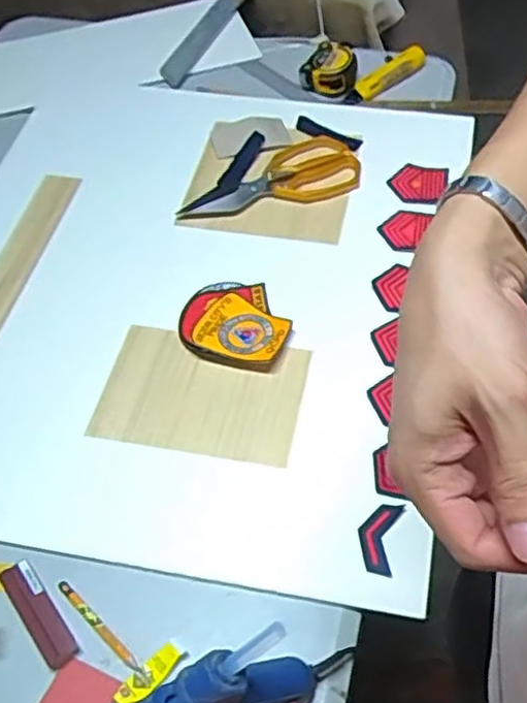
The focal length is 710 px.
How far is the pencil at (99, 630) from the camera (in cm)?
58.5
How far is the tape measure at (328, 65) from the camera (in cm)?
98.2
